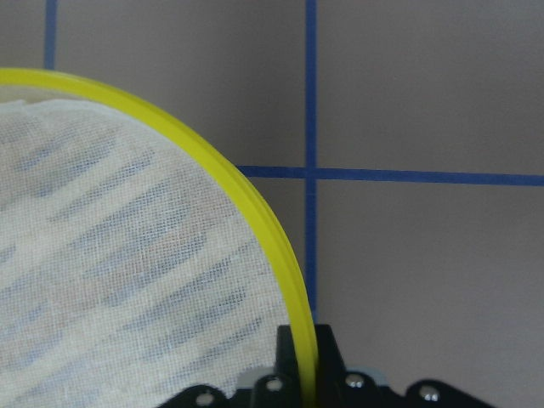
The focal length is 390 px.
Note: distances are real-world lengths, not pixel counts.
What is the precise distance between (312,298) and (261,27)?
0.802 feet

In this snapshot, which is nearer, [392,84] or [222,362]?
[222,362]

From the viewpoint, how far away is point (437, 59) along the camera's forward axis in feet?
1.163

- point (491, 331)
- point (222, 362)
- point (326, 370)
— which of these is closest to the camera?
point (326, 370)

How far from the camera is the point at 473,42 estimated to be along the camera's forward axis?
356 mm

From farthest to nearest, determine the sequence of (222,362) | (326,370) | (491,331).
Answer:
(491,331) > (222,362) > (326,370)

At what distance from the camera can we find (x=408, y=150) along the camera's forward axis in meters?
0.348

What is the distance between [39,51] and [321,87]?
0.833 feet

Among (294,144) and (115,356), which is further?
(294,144)

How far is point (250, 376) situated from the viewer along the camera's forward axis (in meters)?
0.162

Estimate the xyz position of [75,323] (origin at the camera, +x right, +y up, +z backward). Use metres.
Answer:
(-0.090, -0.054, -0.175)

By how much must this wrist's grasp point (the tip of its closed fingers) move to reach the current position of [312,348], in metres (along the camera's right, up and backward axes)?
(0.001, 0.012, 0.031)

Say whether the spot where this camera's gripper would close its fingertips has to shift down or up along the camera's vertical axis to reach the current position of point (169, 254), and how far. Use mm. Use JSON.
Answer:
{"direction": "up", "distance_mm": 37}

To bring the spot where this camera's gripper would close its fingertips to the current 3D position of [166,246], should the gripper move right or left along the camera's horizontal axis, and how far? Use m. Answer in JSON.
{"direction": "left", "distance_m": 0.059}

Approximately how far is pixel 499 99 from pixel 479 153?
5.4cm

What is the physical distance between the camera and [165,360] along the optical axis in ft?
0.558

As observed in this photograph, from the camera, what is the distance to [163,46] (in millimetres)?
351

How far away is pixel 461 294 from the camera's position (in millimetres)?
339

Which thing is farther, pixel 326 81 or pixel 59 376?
pixel 326 81

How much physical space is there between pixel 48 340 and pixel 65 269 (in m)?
0.033

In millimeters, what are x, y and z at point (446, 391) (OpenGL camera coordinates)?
(45, -51, -105)

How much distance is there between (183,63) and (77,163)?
0.213 metres

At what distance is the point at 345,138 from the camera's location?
348mm

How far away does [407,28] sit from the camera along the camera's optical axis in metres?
0.356

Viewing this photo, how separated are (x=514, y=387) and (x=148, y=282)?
33.2cm

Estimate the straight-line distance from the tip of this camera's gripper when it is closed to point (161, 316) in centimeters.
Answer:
6.3

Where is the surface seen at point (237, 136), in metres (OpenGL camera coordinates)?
(-0.035, 0.057, -0.347)
